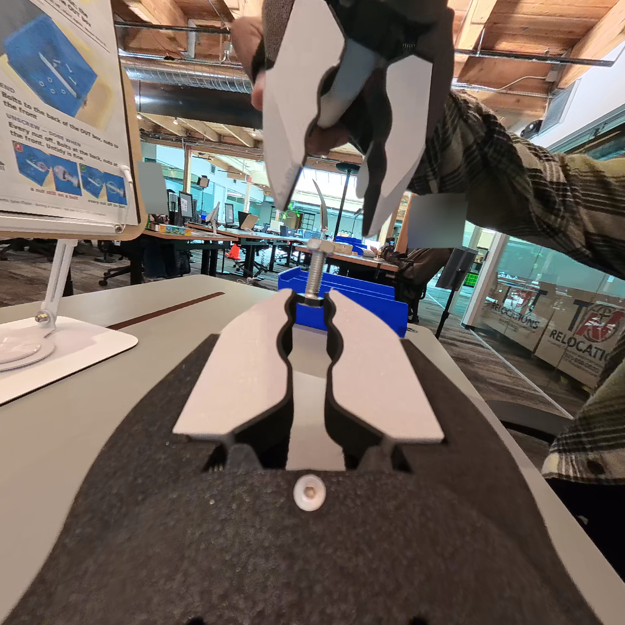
Q1. The nut at (x=313, y=300) — depth, in m? Roughly is fine. Reply in plain English.
A1. 0.14 m or so.

Q2. Judging from the image, how far is the grey table at (x=188, y=303) from the nut at (x=313, y=300), in m? Roughly is fine. Reply in plain English.
A2. About 0.52 m, straight-line.

Q3. Report the depth value at the instruction sheet at (x=58, y=101). Measure in m. Roughly is fine. Reply in plain English.
A3. 0.27 m.

Q4. Quick one: depth of the grey table at (x=188, y=303), in m? Roughly is fine. Reply in plain English.
A4. About 0.58 m from the camera.

